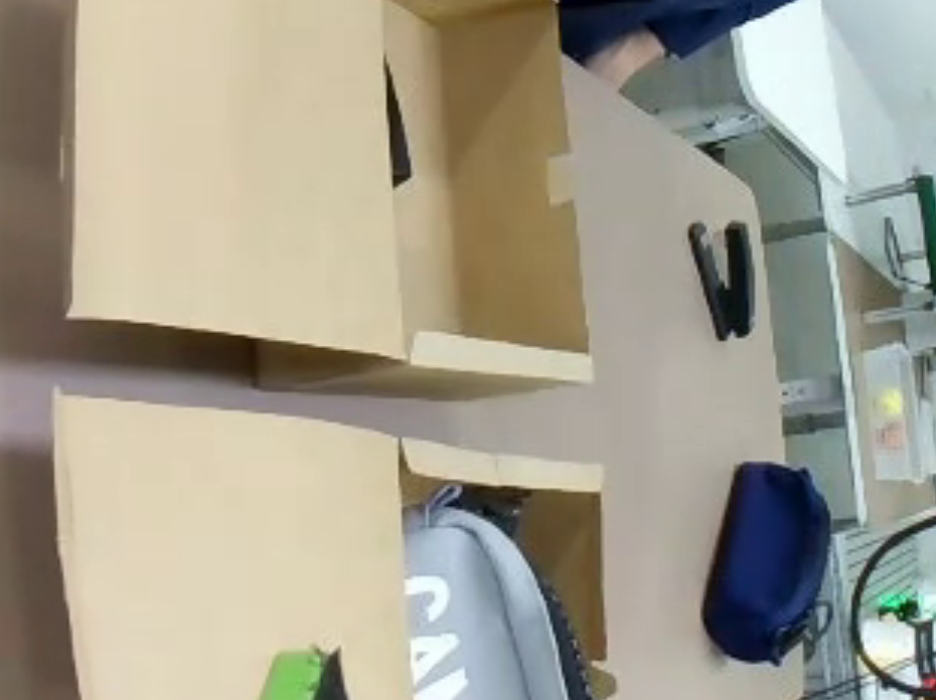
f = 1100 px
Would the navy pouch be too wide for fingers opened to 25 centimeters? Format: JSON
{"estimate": false}
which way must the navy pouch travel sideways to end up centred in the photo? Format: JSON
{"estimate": "left"}
